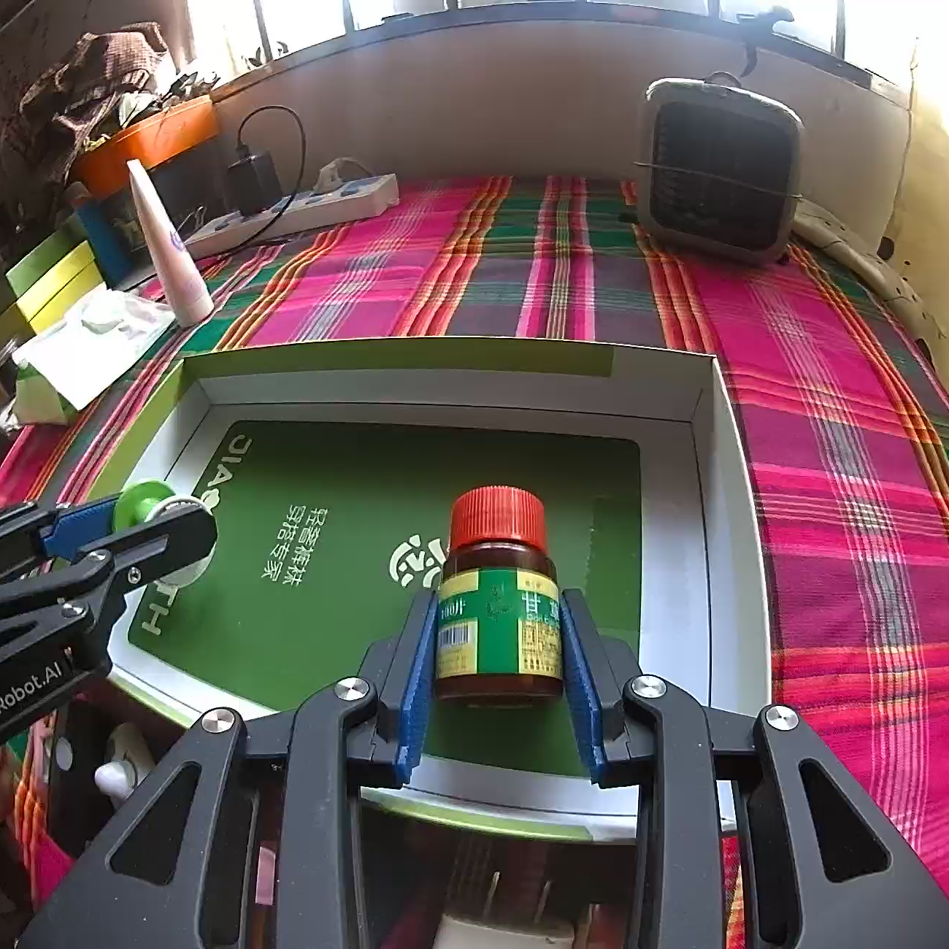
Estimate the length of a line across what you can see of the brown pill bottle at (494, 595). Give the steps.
Actual size ≈ 2.9 cm
Edge pixels: (438, 595), (558, 595)
Size in the image = 558 − 438 = 120 px
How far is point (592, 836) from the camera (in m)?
0.067
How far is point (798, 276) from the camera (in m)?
0.256
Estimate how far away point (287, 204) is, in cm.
34.1
